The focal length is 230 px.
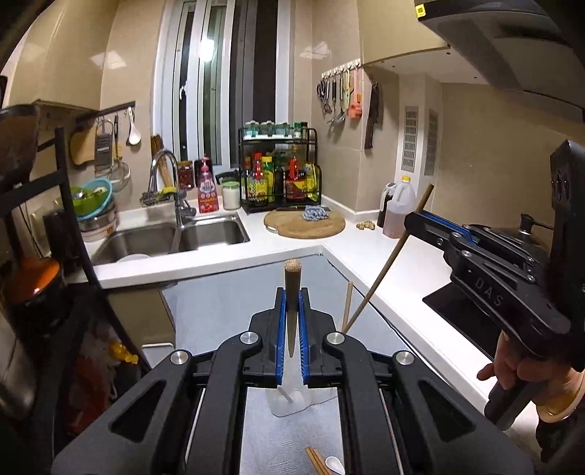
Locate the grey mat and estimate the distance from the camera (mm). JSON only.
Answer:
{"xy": [219, 311], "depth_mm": 548}

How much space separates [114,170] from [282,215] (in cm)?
92.5

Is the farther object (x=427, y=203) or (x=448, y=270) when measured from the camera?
(x=427, y=203)

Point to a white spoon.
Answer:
(335, 465)

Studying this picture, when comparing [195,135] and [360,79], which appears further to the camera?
[195,135]

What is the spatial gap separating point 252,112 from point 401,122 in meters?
0.796

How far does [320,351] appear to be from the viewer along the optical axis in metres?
0.073

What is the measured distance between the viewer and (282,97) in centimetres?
112.0

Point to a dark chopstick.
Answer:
(291,292)

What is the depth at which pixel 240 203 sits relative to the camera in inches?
45.29

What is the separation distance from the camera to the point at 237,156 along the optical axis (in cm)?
119.2

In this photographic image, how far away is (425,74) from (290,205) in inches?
35.91

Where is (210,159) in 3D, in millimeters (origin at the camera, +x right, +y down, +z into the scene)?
(-432, -408, 1070)

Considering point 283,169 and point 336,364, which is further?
point 283,169

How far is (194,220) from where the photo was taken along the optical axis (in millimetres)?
1034

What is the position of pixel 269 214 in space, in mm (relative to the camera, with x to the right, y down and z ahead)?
(-109, -106, 1018)

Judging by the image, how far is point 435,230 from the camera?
0.453 feet

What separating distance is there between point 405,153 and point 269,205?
698 mm

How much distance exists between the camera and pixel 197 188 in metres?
1.103

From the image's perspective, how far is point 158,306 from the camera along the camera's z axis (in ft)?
2.149
